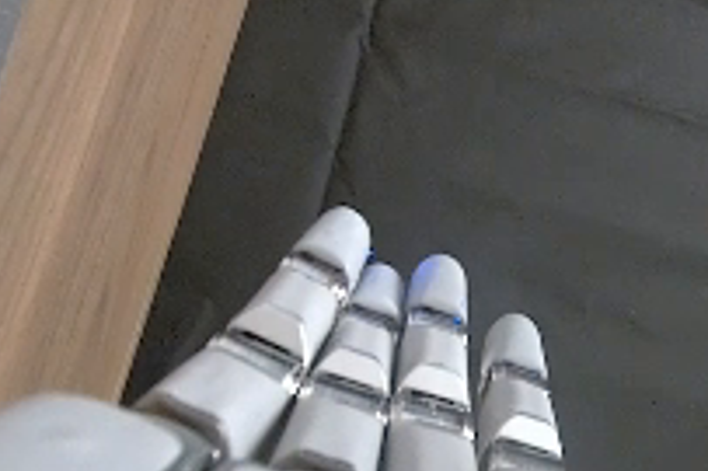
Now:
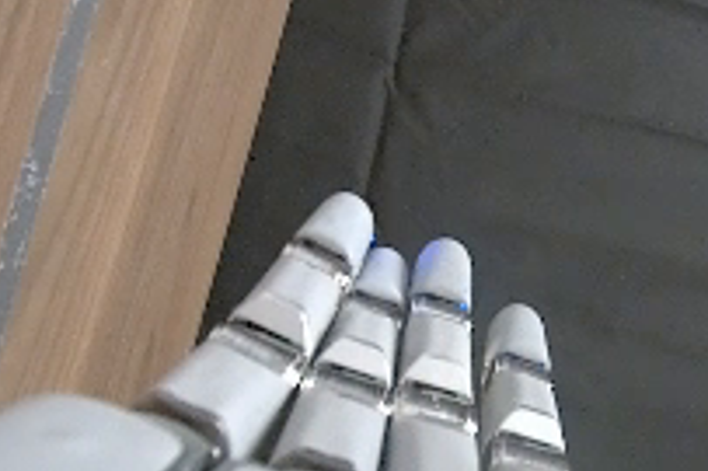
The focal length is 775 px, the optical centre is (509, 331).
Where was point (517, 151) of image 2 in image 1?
[493, 119]
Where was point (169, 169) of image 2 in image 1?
[128, 111]
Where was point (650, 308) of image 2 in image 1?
[621, 285]
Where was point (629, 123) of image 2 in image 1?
[607, 97]
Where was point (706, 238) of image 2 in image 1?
[680, 218]
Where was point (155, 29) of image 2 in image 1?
out of view
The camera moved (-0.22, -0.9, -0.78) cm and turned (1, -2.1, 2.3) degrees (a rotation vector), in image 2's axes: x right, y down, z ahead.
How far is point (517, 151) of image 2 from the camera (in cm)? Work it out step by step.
Match in image 1: (493, 119)
Lens distortion: small, but non-square pixels can throw off triangulation
Estimated depth ≈ 56.7 cm
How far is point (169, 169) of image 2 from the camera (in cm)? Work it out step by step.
Match in image 1: (128, 111)
Lens distortion: small, but non-square pixels can throw off triangulation
Estimated depth ≈ 39.3 cm
